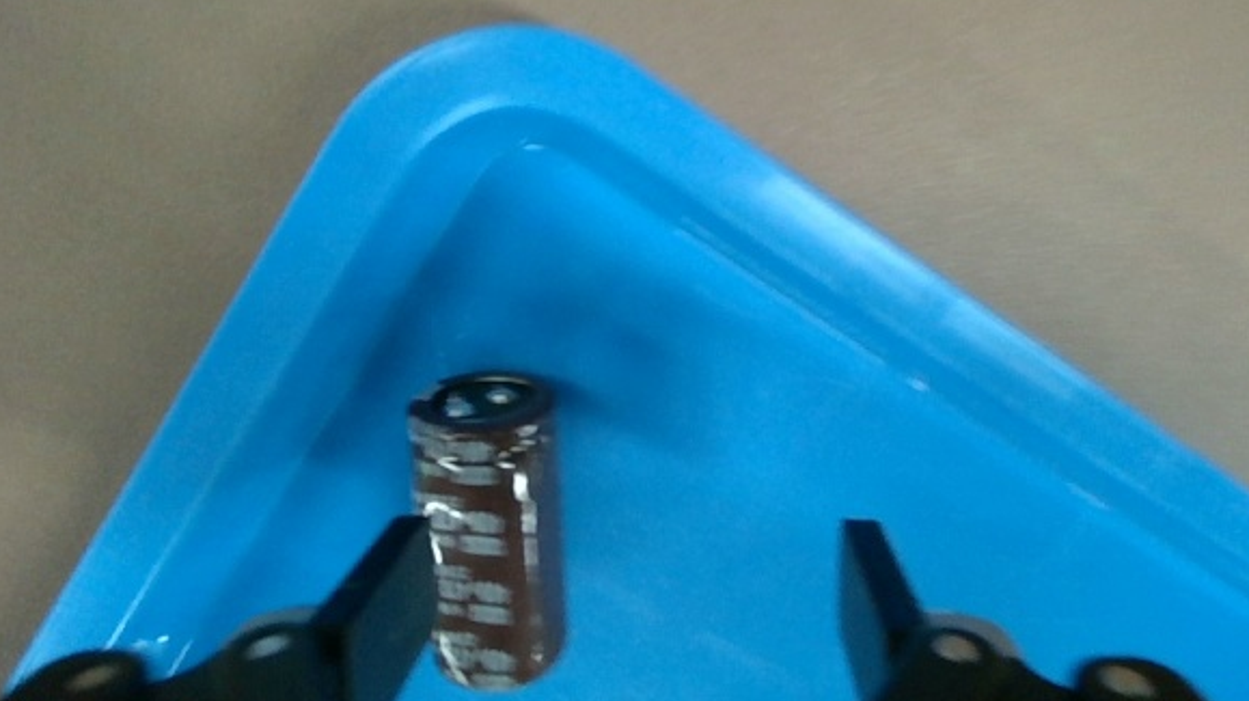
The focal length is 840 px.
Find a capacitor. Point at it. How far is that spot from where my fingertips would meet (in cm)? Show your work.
Where the fingertips would meet: at (636, 577), depth ≈ 16.4 cm
Capacitor: at (486, 529), depth ≈ 15.8 cm
Forward = object depth − fingertip depth = 15.8 − 16.4 = -0.6 cm
Right of the fingertips ≈ -2.8 cm
Down from the fingertips ≈ -1.2 cm
Distance = √(forward² + right² + down²) = √((-0.6)² + (-2.8)² + (-1.2)²) = 3.1 cm
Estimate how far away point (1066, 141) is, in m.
0.186
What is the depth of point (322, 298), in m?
0.146
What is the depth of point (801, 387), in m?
0.192
